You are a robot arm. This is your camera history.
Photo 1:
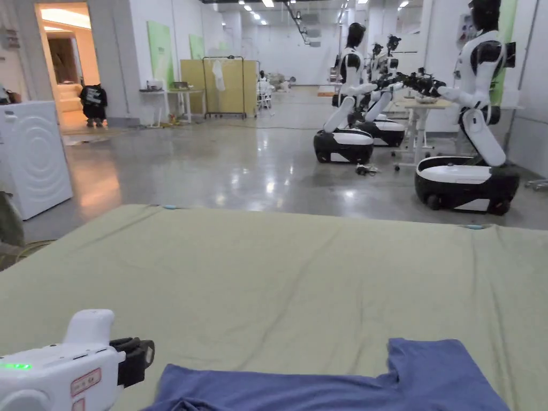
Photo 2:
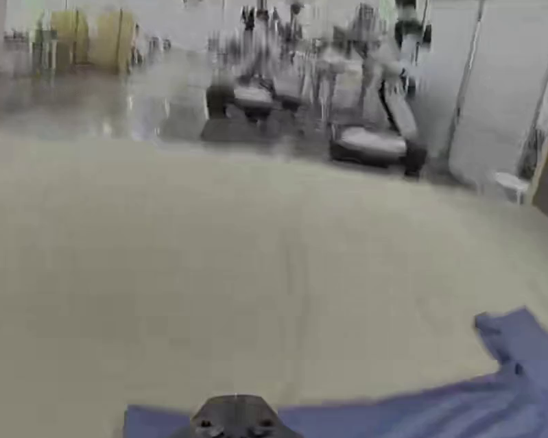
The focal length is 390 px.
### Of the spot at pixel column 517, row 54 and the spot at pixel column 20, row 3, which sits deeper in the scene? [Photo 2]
the spot at pixel column 20, row 3

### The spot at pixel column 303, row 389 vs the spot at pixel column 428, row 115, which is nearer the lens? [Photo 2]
the spot at pixel column 303, row 389

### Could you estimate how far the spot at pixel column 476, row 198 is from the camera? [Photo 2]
about 122.8 cm

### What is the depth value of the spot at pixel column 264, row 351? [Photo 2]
about 39.5 cm

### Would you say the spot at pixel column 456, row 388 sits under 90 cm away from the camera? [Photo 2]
yes

